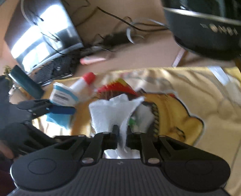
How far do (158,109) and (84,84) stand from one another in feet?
0.741

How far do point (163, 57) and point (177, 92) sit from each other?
0.134 m

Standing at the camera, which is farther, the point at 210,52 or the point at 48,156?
the point at 210,52

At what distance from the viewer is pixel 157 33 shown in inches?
14.84

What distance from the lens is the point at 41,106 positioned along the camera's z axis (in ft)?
0.591

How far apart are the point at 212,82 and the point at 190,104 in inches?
3.32

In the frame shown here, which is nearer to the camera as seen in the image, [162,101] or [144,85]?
[162,101]

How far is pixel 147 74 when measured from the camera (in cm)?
26.9

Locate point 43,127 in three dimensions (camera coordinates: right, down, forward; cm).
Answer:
(-26.2, 8.9, 31.3)

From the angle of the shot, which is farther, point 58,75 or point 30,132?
point 58,75

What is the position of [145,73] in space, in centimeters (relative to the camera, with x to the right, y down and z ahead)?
(6.3, -7.0, 27.4)

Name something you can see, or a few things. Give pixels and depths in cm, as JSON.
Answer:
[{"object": "tissue", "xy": [111, 111], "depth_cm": 14.6}]

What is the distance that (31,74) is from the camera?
63.0 cm

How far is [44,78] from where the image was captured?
0.491m

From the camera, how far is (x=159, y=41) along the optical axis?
0.341 metres

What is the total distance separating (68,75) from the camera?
1.378 feet

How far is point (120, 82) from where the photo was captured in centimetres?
18.7

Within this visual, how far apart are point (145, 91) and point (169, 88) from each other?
0.181 ft
